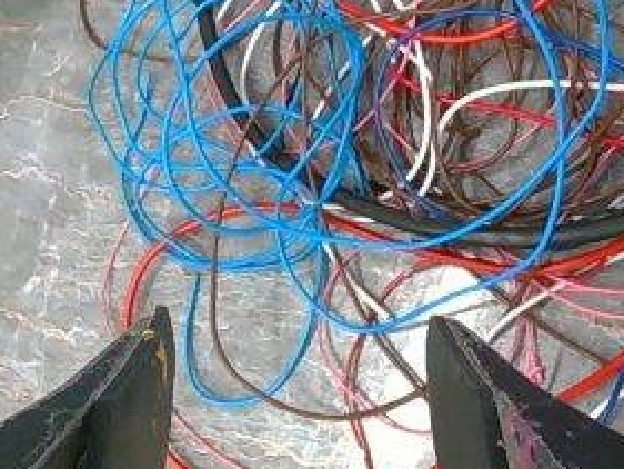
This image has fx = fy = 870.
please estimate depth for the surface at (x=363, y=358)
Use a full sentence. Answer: The camera is separated from the surface at (x=363, y=358) by 29.2 cm.
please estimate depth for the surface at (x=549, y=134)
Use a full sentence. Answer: The camera is separated from the surface at (x=549, y=134) by 27.0 cm.
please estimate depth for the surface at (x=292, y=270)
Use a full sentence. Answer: The camera is separated from the surface at (x=292, y=270) by 30.1 cm.
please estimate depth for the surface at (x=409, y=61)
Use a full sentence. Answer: The camera is separated from the surface at (x=409, y=61) by 28.6 cm.
